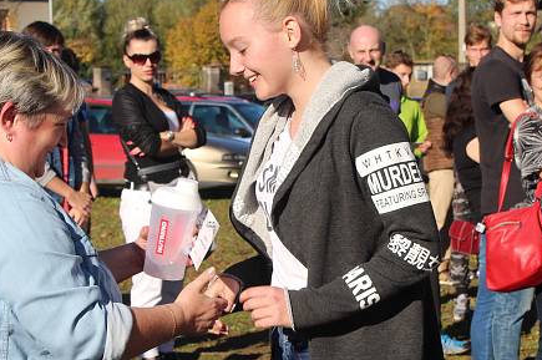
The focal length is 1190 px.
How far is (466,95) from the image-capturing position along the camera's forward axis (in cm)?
755

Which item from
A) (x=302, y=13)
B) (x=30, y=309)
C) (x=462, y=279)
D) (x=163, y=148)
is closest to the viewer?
(x=30, y=309)

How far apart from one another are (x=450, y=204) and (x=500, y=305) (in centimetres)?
398

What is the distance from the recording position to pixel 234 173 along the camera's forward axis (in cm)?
1873

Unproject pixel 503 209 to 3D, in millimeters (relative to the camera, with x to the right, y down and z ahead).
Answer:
(1112, 143, 5652)

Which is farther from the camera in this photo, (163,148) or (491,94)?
(163,148)

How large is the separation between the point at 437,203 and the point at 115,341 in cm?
774

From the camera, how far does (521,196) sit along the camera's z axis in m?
5.58

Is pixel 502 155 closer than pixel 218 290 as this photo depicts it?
No

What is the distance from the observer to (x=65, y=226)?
8.93 ft

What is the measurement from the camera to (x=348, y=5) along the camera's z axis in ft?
10.8

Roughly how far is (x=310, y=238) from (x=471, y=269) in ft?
28.5

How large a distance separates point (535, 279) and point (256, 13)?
263 cm

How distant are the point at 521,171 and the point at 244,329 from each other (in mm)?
3954

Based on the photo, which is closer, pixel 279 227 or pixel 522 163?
pixel 279 227

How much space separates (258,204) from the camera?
10.6 ft

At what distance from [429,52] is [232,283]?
57.3m

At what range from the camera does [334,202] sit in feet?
9.51

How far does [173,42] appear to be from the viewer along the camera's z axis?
6943 cm

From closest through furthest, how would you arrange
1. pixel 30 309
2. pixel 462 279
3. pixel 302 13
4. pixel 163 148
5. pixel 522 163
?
pixel 30 309
pixel 302 13
pixel 522 163
pixel 163 148
pixel 462 279

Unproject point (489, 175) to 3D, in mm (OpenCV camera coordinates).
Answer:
(1104, -25, 6001)

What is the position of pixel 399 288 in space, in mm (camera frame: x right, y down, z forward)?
(307, 260, 2834)

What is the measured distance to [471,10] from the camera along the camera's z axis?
64.9m
